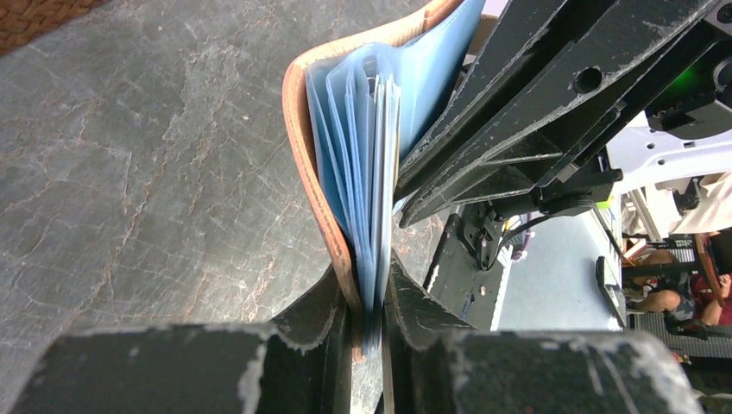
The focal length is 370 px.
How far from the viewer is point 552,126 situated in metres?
0.159

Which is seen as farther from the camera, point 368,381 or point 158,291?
point 368,381

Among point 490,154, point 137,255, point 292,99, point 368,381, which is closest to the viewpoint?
point 292,99

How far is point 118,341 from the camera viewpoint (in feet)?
0.108

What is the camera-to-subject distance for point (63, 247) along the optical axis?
18.3 cm

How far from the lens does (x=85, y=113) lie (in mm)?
202

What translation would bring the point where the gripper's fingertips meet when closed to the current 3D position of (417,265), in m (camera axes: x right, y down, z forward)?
(0.047, 0.038, 0.222)

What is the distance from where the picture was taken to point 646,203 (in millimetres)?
1216

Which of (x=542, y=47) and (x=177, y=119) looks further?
(x=177, y=119)

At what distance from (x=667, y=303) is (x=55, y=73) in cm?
377.3

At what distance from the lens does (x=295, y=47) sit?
0.322 metres

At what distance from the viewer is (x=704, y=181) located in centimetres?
115.5

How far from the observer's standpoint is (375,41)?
103 millimetres

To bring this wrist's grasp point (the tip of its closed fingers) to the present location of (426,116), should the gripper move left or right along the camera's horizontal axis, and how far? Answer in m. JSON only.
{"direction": "right", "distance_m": 0.022}

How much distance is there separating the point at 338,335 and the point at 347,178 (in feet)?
0.131

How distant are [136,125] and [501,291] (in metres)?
0.421

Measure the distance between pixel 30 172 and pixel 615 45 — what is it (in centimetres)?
25.6

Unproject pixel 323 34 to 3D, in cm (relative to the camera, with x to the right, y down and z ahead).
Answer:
(-4.6, -16.3, 35.0)

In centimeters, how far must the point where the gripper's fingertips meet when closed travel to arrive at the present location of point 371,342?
4.8

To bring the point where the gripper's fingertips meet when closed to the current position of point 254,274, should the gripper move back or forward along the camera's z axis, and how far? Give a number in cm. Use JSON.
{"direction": "forward", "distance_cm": 10.0}

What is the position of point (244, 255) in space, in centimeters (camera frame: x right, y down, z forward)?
(-8.5, 3.2, 24.8)

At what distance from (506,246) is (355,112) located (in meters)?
0.458

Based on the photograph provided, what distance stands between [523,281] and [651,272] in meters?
3.314

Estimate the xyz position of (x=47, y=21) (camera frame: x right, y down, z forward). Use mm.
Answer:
(-170, -98, 194)

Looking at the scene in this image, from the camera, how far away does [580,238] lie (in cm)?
73.6

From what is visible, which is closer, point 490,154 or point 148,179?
point 490,154

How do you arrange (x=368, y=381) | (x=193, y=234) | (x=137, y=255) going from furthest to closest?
1. (x=368, y=381)
2. (x=193, y=234)
3. (x=137, y=255)
